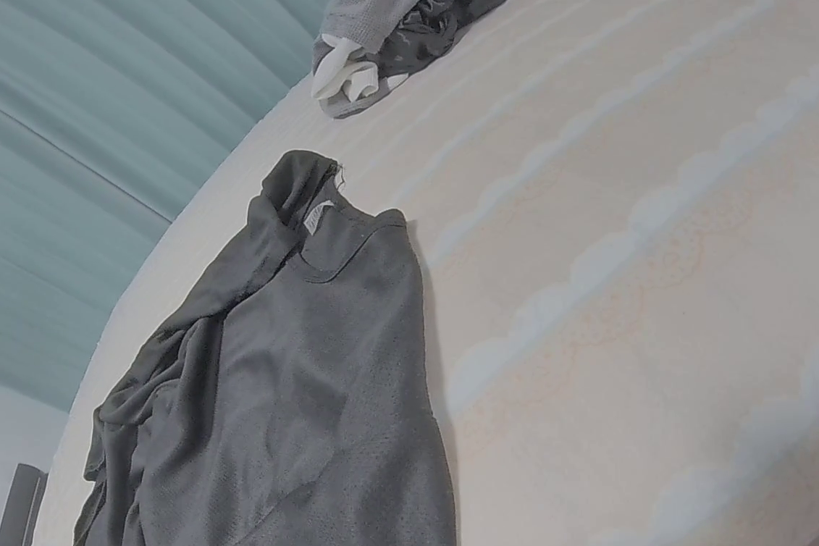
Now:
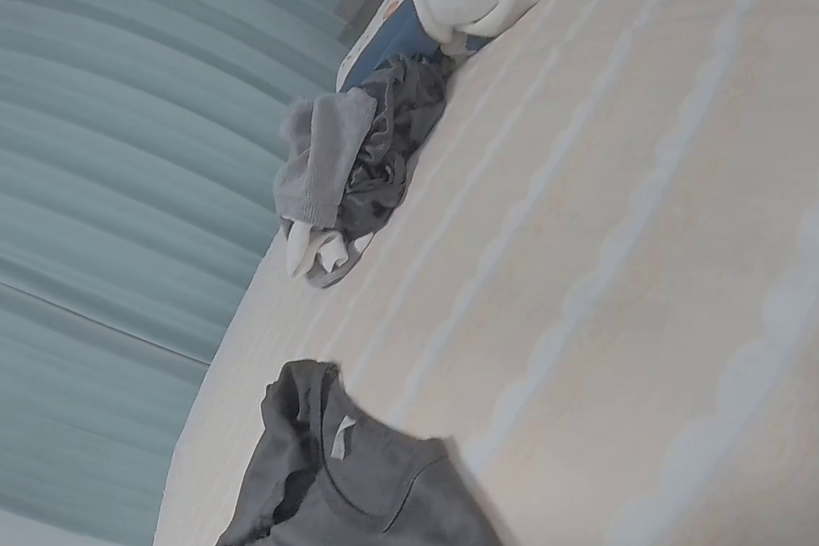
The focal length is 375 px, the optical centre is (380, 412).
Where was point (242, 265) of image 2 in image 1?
[239, 130]
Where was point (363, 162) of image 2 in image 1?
[421, 9]
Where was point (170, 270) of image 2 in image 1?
[163, 118]
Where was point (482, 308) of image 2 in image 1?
[515, 105]
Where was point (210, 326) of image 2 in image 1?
[187, 185]
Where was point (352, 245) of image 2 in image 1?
[385, 79]
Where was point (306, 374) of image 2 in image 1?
[307, 165]
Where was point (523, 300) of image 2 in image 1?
[557, 98]
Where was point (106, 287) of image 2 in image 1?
[92, 123]
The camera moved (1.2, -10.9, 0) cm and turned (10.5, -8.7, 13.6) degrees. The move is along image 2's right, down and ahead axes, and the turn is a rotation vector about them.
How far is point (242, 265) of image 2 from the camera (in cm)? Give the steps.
In image 1: (239, 130)
Lens distortion: too large to triangulate
Depth ≈ 153.4 cm
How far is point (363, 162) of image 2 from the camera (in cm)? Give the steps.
In image 1: (421, 9)
Lens distortion: too large to triangulate
Depth ≈ 33.9 cm
